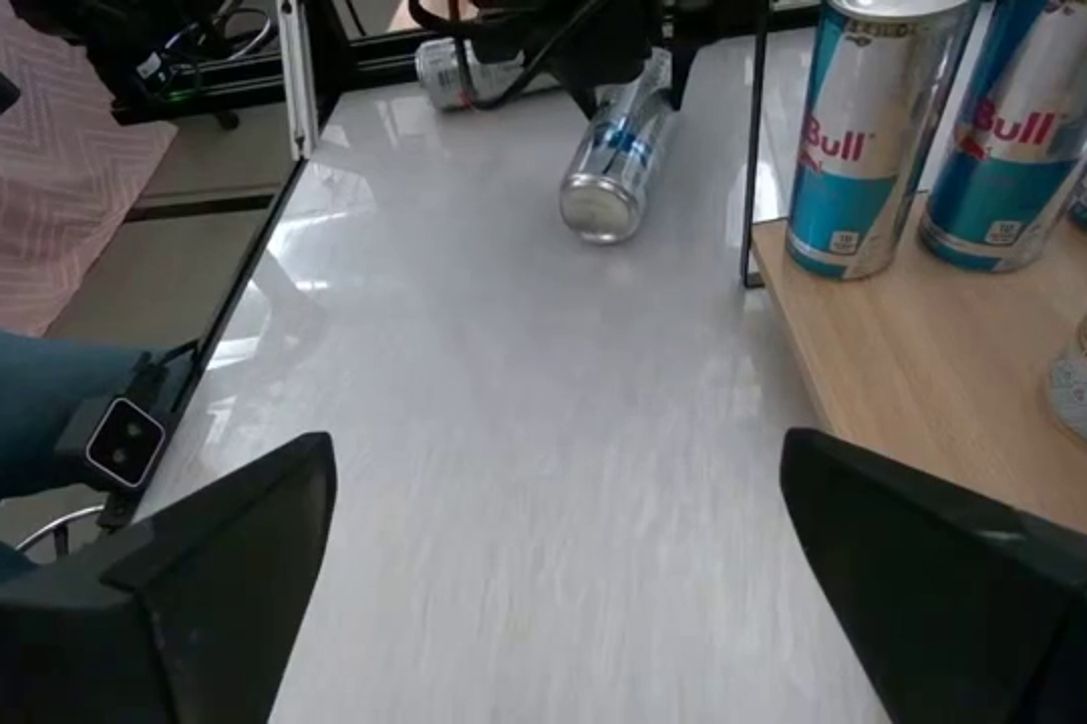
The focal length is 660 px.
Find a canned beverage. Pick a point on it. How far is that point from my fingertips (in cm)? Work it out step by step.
Where the fingertips would meet: pixel (561, 474), depth ~ 10.9 cm
Canned beverage: pixel (620, 147), depth ~ 42.8 cm
Forward = object depth - fingertip depth = 42.8 - 10.9 = 31.9 cm
Right of the fingertips ~ 7.0 cm
Down from the fingertips ~ -15.9 cm
Total distance = sqrt(forward**2 + right**2 + down**2) = sqrt(31.9**2 + 7.0**2 + (-15.9)**2) = 36.3 cm
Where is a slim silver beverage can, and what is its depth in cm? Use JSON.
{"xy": [433, 57], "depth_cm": 55.8}
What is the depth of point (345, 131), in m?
0.619
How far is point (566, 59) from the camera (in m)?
0.356
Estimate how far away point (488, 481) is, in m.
0.356
